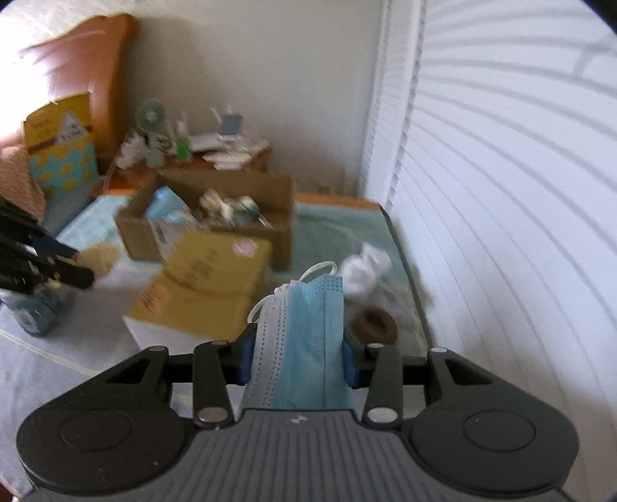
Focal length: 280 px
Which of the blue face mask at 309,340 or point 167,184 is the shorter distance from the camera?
the blue face mask at 309,340

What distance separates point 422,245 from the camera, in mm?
about 340 mm

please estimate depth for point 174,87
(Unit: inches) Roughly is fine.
about 32 in

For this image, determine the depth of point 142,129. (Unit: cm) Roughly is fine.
about 71 cm

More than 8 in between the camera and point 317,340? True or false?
false

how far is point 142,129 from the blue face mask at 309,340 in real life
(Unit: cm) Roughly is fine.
about 88 cm

